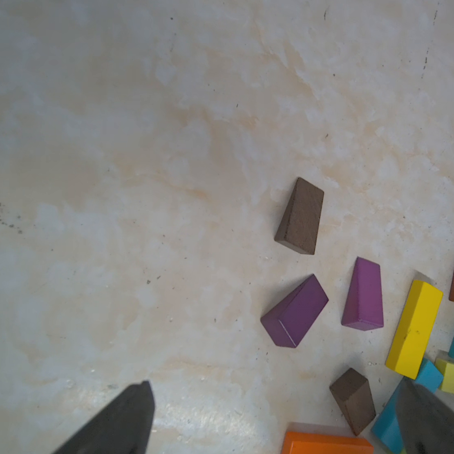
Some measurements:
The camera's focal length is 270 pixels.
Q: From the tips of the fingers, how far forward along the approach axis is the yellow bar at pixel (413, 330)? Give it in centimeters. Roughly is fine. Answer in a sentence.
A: To be level with the yellow bar at pixel (413, 330), the gripper must still advance 14 centimeters.
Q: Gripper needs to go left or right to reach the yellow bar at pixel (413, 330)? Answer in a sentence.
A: The yellow bar at pixel (413, 330) is positioned to the gripper's right.
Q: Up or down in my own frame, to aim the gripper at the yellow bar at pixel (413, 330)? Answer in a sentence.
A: For pointing at the yellow bar at pixel (413, 330), the required vertical shift in the end effector's frame is down.
